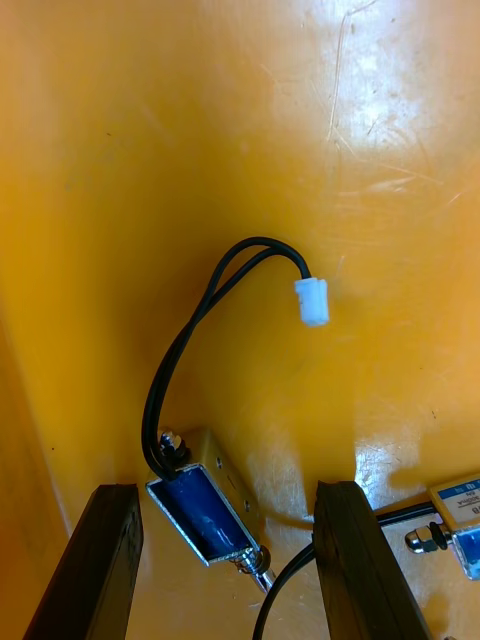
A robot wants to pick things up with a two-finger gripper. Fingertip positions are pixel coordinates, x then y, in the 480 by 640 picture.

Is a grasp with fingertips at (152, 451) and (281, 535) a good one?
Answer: No

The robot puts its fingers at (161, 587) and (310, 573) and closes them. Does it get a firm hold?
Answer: No

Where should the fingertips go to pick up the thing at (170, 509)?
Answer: [[116, 484], [285, 463]]

